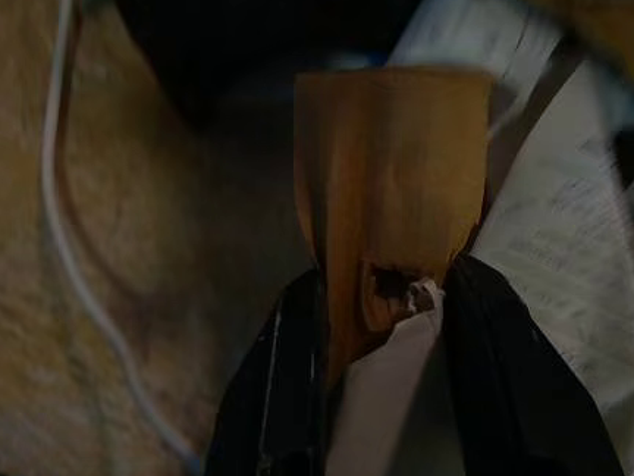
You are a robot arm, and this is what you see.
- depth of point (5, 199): 18 cm
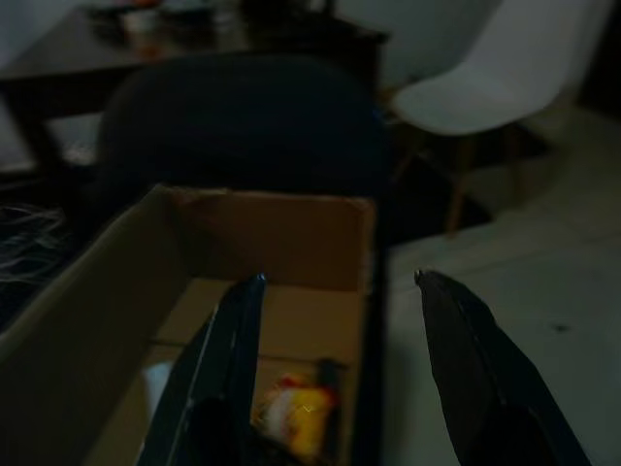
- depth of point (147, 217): 52 cm
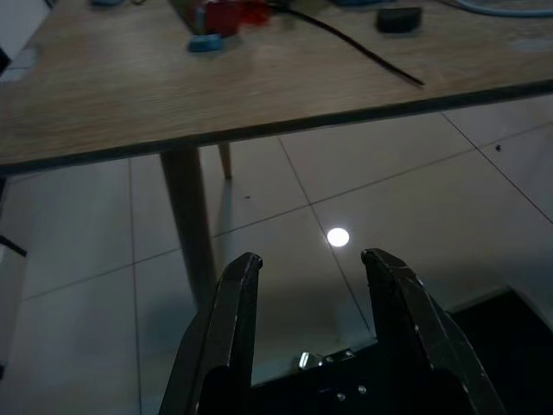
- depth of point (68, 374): 84 cm
